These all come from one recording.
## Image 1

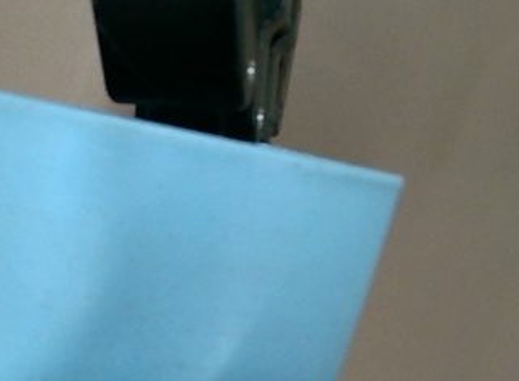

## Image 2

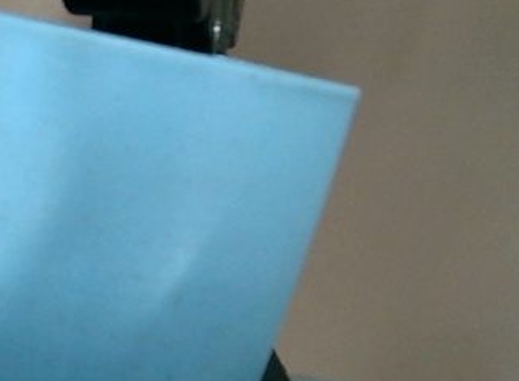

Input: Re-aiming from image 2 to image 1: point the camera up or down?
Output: Up.
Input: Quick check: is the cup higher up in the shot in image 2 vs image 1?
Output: Yes.
